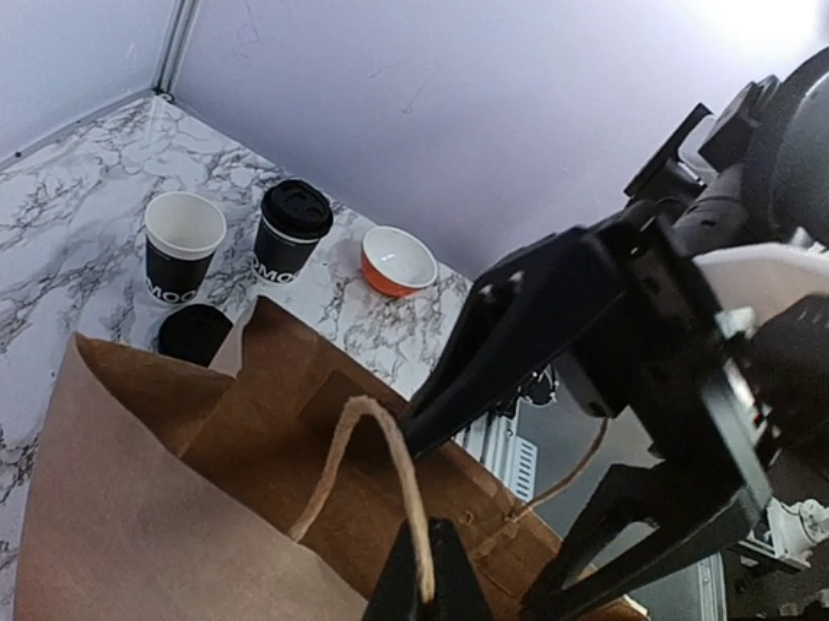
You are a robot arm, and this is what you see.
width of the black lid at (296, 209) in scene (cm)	8.5
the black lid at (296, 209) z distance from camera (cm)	54.2
